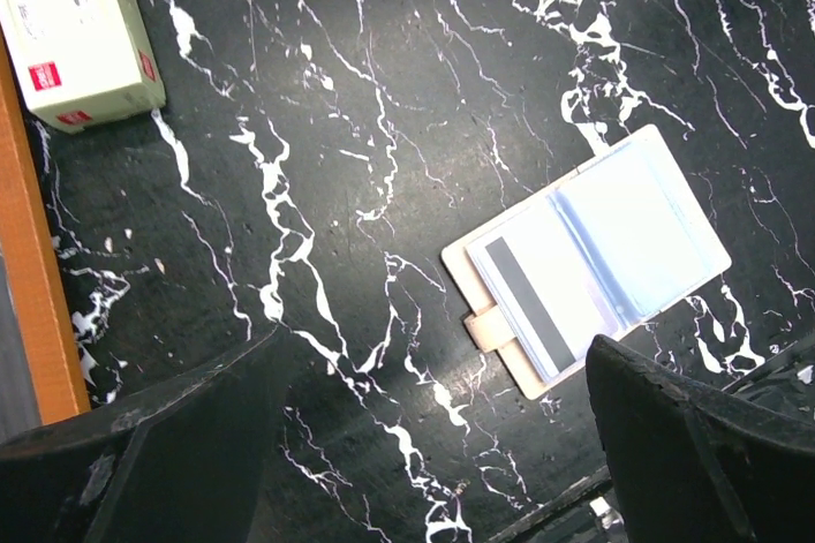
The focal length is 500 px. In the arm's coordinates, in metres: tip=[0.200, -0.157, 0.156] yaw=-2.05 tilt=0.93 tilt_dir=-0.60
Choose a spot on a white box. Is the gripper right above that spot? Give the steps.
White box: at (80, 51)
Going straight down, the gripper lands at: (400, 323)
Gap right in the image ≈ -0.157 m
Gap up in the image ≈ 0.133 m
Image right, in the arm's axes = (cos(yaw), sin(yaw)) = (cos(-2.05), sin(-2.05)) = (-0.461, -0.887)
Image up, in the arm's axes = (-sin(yaw), cos(yaw)) = (0.887, -0.461)
Move = gap right * image right + gap up * image up = -0.157 * (-0.461, -0.887) + 0.133 * (0.887, -0.461) = (0.190, 0.078) m
Target = tip + move = (0.200, -0.157) + (0.190, 0.078) = (0.390, -0.079) m
Distance to move = sqrt(0.190^2 + 0.078^2) = 0.205 m
Lined up (within 0.02 m)? 0.205 >= 0.02, so no
